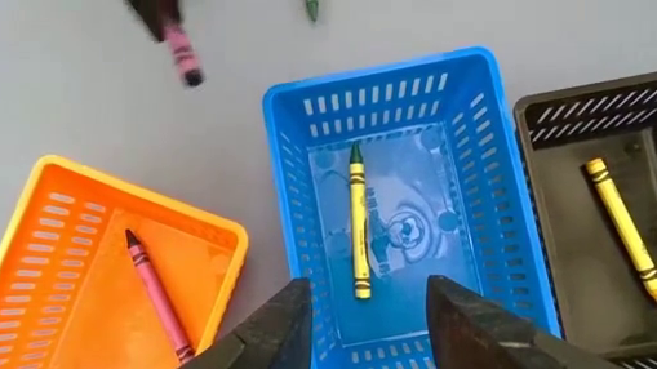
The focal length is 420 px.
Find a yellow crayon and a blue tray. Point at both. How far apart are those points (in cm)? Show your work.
Yellow crayon: at (596, 168), depth ~ 23.7 cm
Blue tray: at (420, 109), depth ~ 23.7 cm
Gap across the image ~ 10.6 cm
Depth gap = 23.7 - 23.7 = 0.0 cm
Straight-line distance = sqrt(gap across the image**2 + depth gap**2) = sqrt(10.6**2 + 0.0**2) = 10.6 cm
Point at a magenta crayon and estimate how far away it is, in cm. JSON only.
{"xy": [158, 297], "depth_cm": 24.2}
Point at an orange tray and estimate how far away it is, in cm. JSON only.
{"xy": [63, 328], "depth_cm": 25.0}
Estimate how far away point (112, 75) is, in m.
0.27
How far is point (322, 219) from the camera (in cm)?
25.1
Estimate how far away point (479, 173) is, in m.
0.23
